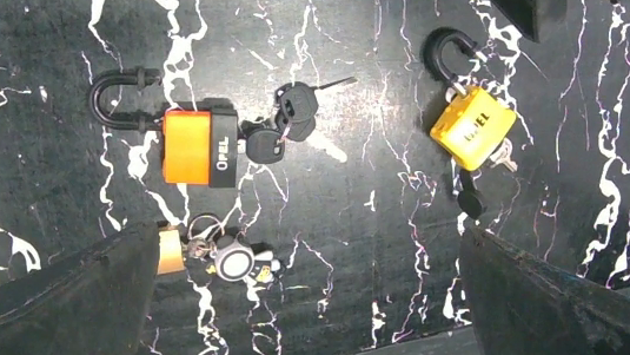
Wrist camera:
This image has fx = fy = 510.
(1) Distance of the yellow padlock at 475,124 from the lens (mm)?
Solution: That's 335 mm.
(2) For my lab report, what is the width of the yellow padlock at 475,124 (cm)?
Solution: It's about 4.1 cm across.
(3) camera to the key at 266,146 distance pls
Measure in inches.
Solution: Around 12.2 in.
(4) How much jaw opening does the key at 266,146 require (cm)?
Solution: Something like 2.3 cm.
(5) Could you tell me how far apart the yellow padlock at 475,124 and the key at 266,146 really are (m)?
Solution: approx 0.138 m
